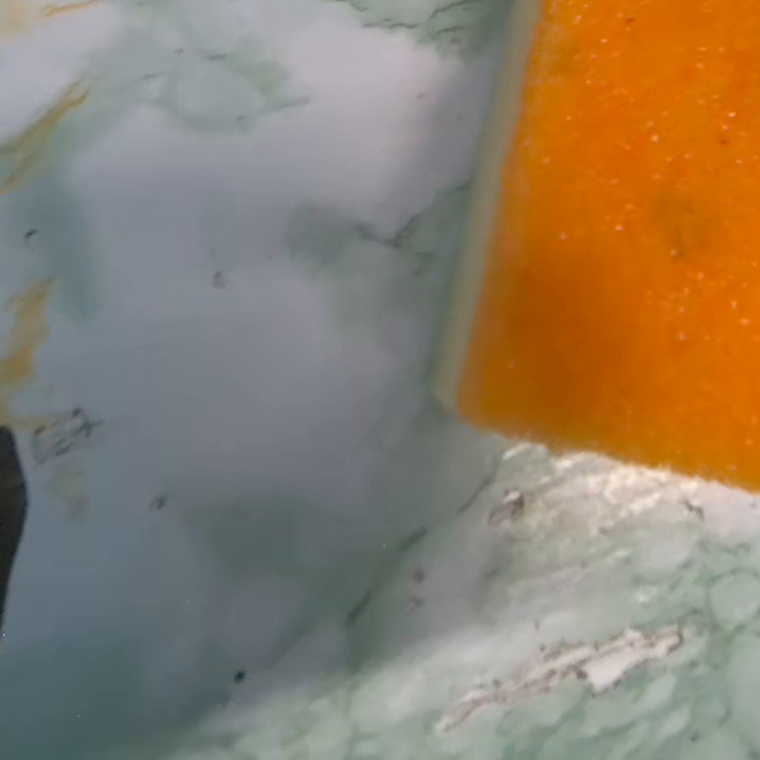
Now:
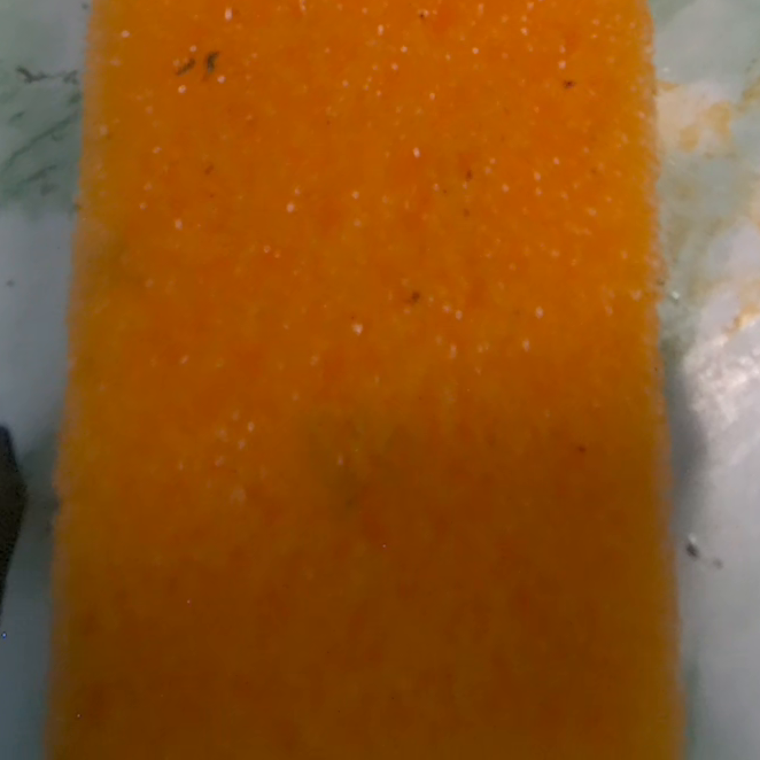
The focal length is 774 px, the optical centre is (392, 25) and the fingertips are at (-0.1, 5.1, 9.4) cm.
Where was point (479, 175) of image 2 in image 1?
out of view
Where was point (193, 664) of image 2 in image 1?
[574, 326]
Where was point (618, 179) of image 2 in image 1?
out of view
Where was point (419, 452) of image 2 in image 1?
[724, 234]
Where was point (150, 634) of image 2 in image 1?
[557, 294]
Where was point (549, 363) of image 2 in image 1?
out of view
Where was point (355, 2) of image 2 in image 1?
out of view
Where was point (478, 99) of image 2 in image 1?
out of view
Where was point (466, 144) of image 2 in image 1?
out of view
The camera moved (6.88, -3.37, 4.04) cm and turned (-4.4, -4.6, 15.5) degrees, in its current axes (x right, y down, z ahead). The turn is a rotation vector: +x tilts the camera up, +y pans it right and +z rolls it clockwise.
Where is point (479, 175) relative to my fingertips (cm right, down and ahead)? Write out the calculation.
Same point in image 1: out of view, so can't triangulate
Depth ≈ 9.3 cm
Right of the camera = (x - centre x) · depth / focal length = (479 - 392) · 9.3 / 774 = 1.0 cm
Down from the camera = (y - centre y) · depth / focal length = (175 - 25) · 9.3 / 774 = 1.8 cm
From the fingertips = (right, down, depth) - fingertips = (1.0, 1.8, 9.3) - (-0.1, 5.1, 9.4) = (1.1, -3.3, -0.1) cm
If I closed now, would that point be between the fingertips? no
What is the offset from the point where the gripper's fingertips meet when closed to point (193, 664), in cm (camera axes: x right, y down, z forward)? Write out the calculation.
Same point in image 1: (574, 326)
Lens distortion: small
Without the rotation = (574, 326) rotated by (4.4, 4.6, -15.5) degrees = (702, 200)
Parallax in x = 702 - 193 = 509 px
Pixels from centre = 702 - 392 = 310 px
Depth = (focal length · move right - pixels from centre · move ahead) / parallax = (774 · 6.88 - 310 · 4.04) / 509 = (5325.12 - 1252.4) / 509 = 4072.72 / 509 = 8.0 cm
Right of the camera ≈ -2.1 cm
Down from the camera ≈ 6.2 cm
From the fingertips = (right, down, depth) - fingertips = (-2.1, 6.2, 8.0) - (-0.1, 5.1, 9.4) = (-2.0, 1.1, -1.4) cm
If I closed now, would that point be between the fingertips? maybe
